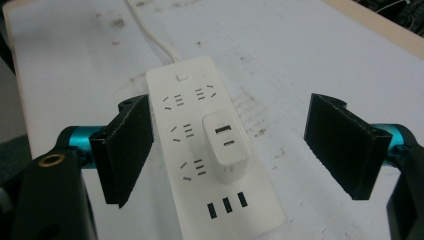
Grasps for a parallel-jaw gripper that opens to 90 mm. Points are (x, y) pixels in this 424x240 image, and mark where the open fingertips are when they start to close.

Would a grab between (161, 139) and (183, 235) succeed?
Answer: No

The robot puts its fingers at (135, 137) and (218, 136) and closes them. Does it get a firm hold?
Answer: No

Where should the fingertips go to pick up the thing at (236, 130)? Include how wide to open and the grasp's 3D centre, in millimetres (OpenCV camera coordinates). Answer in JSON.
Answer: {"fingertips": [[198, 159], [252, 143]], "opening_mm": 50, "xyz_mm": [12, 28, 192]}

